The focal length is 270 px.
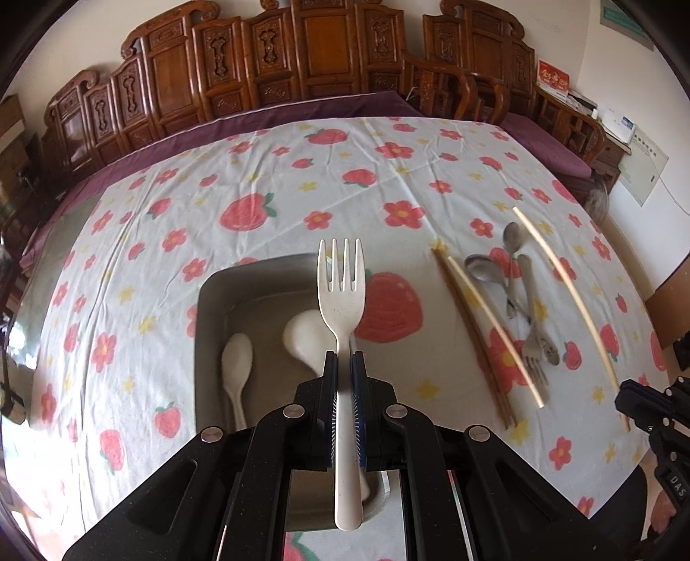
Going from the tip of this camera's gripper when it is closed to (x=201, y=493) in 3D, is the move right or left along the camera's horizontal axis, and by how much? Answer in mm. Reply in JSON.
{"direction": "left", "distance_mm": 34}

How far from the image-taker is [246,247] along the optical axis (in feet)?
0.983

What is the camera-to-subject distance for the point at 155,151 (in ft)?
2.541

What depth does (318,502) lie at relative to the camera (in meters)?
0.161

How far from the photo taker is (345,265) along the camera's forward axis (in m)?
0.152

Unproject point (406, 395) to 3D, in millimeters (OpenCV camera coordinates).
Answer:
(52, 86, 209)

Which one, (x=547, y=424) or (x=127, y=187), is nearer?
(x=547, y=424)

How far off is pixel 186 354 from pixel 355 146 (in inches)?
16.66

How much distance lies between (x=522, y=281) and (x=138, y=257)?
20.53 inches

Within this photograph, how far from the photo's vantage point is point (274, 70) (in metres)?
0.794

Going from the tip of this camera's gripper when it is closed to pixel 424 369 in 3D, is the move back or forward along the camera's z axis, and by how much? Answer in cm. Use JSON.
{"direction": "forward", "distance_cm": 9.0}

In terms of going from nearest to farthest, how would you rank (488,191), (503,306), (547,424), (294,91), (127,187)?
(547,424)
(503,306)
(488,191)
(127,187)
(294,91)

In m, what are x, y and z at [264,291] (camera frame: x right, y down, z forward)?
(-0.079, -0.002, 0.251)

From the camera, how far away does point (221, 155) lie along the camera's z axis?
1.450 ft

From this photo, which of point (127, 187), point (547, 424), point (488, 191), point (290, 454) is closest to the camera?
point (290, 454)

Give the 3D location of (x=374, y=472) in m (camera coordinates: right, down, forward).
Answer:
(0.024, 0.140, 0.173)

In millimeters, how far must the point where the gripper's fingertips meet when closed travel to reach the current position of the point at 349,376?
12

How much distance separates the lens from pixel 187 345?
0.234m

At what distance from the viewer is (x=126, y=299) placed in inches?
10.46

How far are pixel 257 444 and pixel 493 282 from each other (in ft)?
0.939

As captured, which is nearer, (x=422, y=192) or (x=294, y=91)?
(x=422, y=192)

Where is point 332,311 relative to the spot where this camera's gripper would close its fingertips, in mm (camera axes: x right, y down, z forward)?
(-6, -25, 9)

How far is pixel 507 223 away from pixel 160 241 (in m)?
0.506

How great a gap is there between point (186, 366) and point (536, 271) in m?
0.419

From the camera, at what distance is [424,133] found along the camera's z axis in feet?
1.539

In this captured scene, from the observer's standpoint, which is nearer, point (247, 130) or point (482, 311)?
point (482, 311)

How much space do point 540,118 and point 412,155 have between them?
4.242 feet
